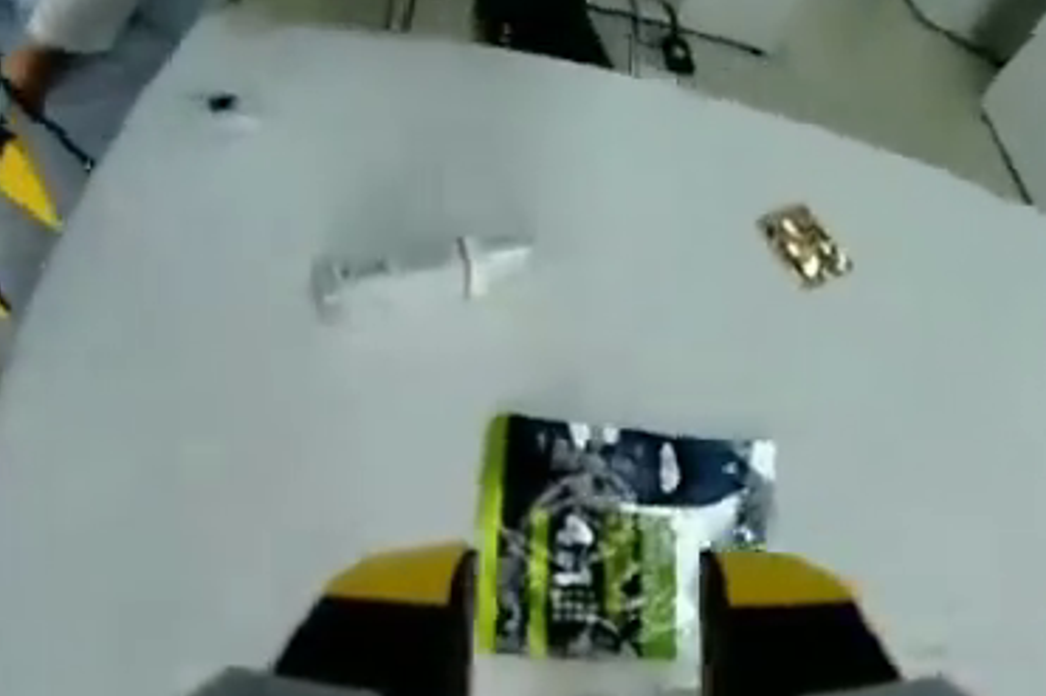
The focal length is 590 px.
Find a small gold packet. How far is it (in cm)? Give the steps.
Position in the image: (804, 243)
Edge pixels: (773, 209), (834, 280)
Apparent size = √((834 − 773)² + (280 − 209)²) = 94 px
Actual size ≈ 7.0 cm
Depth = focal length × actual size / apparent size = 590 × 7.0 / 94 = 43.9 cm
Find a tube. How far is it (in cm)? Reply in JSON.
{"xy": [415, 277], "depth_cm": 29.5}
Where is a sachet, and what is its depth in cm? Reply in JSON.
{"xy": [618, 536], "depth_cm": 27.1}
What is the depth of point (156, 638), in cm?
18.5
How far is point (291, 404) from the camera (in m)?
0.268
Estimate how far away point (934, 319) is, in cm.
41.4
